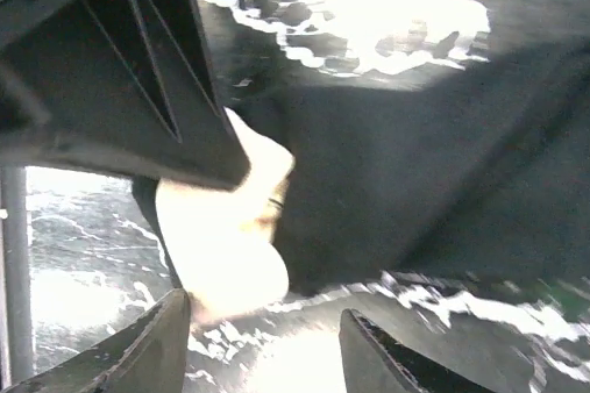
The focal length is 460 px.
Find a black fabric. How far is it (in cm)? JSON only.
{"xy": [493, 172], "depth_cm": 14.6}
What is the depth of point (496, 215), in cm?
15.3
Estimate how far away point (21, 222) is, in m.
0.24
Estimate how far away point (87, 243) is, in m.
0.23
